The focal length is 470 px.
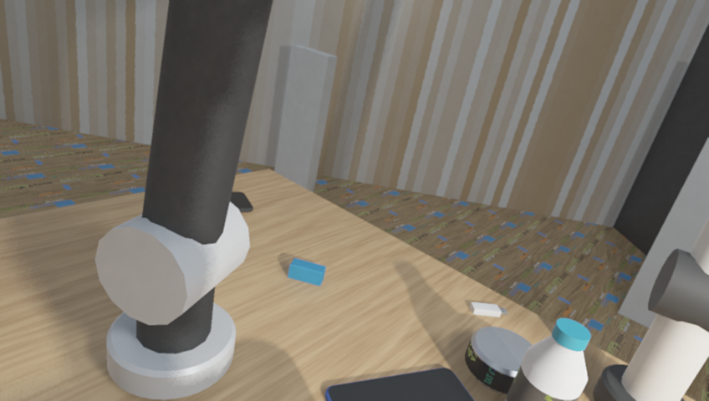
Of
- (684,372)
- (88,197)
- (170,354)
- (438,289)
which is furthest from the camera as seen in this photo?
(88,197)

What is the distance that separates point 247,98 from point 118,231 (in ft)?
0.51

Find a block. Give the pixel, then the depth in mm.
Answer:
[307, 271], 647 mm

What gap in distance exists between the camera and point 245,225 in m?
0.47

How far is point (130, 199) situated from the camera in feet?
2.54

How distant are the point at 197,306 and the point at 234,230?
78mm

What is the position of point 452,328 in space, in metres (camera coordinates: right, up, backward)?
(0.131, -0.172, -0.625)

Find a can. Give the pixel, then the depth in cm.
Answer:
[495,357], 53.4 cm

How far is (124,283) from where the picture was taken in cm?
40.2

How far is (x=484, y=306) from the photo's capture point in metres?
0.67

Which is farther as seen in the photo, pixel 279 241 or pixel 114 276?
pixel 279 241

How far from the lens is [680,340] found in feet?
1.56

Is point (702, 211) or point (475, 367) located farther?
point (702, 211)

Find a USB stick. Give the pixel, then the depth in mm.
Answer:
(487, 309), 667 mm

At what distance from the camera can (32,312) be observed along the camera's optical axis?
0.51 meters

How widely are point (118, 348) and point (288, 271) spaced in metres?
0.27

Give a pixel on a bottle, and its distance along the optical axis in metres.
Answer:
[553,366], 0.420 metres

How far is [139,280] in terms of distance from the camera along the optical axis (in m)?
0.40

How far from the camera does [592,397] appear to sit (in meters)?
0.56

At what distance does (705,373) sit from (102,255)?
105.30 inches

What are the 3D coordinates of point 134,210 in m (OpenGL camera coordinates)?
(-0.351, -0.015, -0.744)
